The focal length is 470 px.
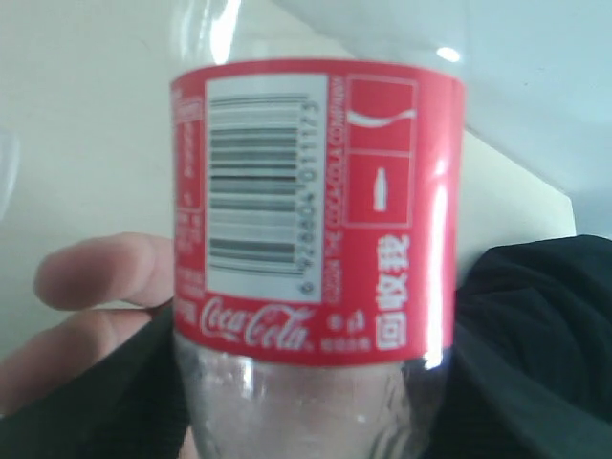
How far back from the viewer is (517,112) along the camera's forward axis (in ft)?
1.515

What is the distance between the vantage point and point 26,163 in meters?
0.208

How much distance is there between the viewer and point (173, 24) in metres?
0.276

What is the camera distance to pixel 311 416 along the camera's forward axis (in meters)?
0.078

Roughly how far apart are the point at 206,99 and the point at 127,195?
176mm

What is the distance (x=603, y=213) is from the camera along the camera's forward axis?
26.82 inches

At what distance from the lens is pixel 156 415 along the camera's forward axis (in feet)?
0.284

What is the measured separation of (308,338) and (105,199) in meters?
0.182

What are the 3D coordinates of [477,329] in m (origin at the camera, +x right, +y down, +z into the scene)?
(0.120, 0.084, 0.329)

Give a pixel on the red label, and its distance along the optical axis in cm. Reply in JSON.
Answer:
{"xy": [316, 210], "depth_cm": 7.1}

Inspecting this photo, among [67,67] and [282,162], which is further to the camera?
[67,67]

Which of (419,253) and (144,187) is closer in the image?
(419,253)

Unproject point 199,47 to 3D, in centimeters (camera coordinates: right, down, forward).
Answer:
(-6.1, -9.3, 27.3)

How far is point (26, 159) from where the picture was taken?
0.208 metres

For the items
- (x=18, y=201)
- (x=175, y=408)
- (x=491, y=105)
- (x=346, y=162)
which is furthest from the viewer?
(x=491, y=105)

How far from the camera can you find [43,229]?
206 mm
